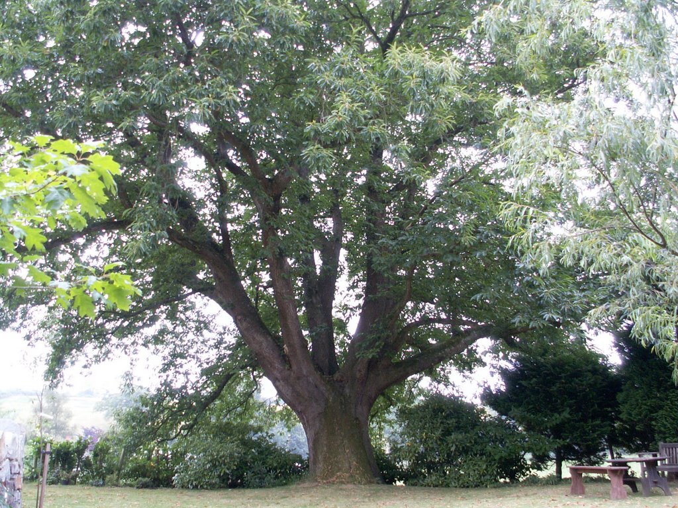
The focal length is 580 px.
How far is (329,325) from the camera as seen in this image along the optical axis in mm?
11680

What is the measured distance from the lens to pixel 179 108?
737 centimetres

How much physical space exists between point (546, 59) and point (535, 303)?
3.61 m

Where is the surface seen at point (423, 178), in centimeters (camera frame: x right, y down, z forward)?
(122, -109, 841)

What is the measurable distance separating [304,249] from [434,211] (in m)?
2.14

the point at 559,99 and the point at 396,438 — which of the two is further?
the point at 396,438

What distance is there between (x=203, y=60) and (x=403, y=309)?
18.9 feet

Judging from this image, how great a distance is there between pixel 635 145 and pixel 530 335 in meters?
5.74

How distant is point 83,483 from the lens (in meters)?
13.0

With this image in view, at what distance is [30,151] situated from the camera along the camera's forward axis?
8258mm

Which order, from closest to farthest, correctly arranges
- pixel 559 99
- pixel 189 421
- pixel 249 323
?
pixel 559 99
pixel 249 323
pixel 189 421

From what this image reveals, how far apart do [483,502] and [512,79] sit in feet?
21.5

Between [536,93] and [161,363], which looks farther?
[161,363]

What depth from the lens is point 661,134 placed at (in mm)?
4633

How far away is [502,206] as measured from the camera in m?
6.95

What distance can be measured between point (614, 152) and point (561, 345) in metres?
6.88

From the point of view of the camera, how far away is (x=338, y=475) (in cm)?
1024

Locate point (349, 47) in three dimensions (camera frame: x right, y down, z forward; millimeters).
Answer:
(146, -2943, 8266)

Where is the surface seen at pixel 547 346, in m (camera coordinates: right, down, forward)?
(4.00, 1.77, 11.13)

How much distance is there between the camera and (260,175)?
933 centimetres

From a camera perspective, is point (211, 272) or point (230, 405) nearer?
point (211, 272)

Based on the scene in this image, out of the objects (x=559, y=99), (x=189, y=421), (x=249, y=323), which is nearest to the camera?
(x=559, y=99)

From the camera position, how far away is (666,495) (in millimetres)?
8062
